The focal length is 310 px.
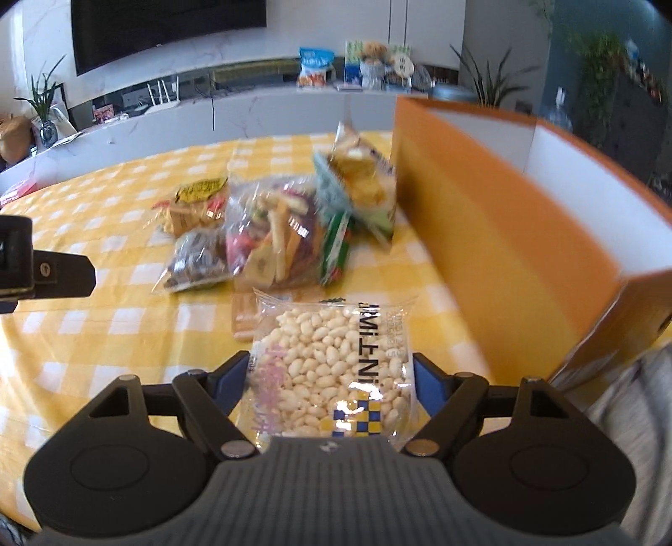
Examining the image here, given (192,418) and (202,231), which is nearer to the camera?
(192,418)

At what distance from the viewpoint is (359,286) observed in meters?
0.240

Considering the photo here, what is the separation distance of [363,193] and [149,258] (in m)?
0.210

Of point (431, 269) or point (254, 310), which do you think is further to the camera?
point (431, 269)

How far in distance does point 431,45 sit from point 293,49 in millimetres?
784

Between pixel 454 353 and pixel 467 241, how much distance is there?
0.253ft

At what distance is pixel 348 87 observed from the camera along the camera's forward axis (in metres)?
1.423

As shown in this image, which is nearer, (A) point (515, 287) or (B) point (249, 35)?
(A) point (515, 287)

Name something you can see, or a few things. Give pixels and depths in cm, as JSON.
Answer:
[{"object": "table", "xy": [105, 336], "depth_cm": 20.1}, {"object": "peanuts", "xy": [332, 370], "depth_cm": 11.9}, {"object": "box", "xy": [525, 219], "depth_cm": 14.0}]

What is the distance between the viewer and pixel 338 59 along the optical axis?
1425 mm

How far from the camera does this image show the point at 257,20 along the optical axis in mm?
1145

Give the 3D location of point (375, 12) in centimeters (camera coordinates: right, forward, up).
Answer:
(23.0, 123.4, 144.3)

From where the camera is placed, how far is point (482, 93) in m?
1.445

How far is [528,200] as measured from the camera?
5.34 inches

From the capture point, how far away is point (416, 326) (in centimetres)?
21.3

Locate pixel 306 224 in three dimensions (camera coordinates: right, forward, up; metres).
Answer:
(-0.018, 0.210, 0.038)

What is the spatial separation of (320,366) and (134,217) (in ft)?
1.091

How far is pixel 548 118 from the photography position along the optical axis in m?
1.540
